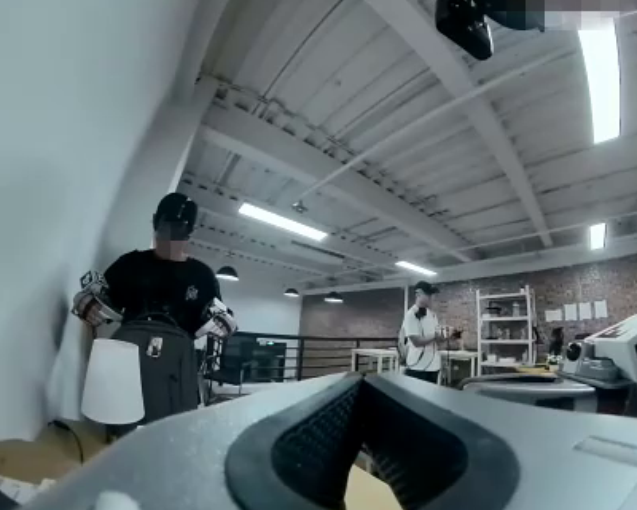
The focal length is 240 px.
Q1. What's the camera's distance to the surface at (570, 306)?
(A) 1.5 metres
(B) 0.8 metres
(C) 5.2 metres
(D) 2.8 metres
A1. (D) 2.8 metres

Q2. How much distance separates the camera from the surface at (285, 83)?
(A) 7.3 metres
(B) 3.5 metres
(C) 0.8 metres
(D) 1.7 metres
A2. (D) 1.7 metres

Q3. Tell me the distance from the camera to the surface at (484, 180).
(A) 2.4 metres
(B) 1.2 metres
(C) 4.7 metres
A3. (A) 2.4 metres

Q4. Does the surface at (132, 201) or the surface at (295, 190) sit farther from the camera?
(A) the surface at (132, 201)
(B) the surface at (295, 190)
A4. (B) the surface at (295, 190)

Q5. the depth at the surface at (225, 166)?
(A) 4.7 metres
(B) 1.7 metres
(C) 2.8 metres
(D) 1.0 metres
A5. (C) 2.8 metres

Q6. What's the camera's distance to the surface at (260, 196)?
(A) 1.8 metres
(B) 0.5 metres
(C) 0.9 metres
(D) 3.5 metres
A6. (D) 3.5 metres

